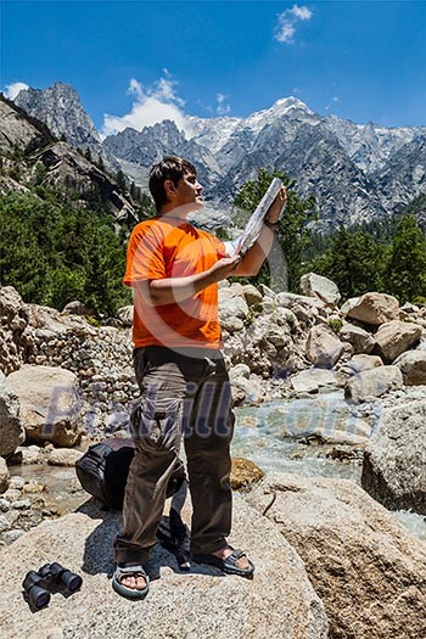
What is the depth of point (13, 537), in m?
5.988
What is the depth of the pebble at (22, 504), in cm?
686.3
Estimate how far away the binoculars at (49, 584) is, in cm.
300.2
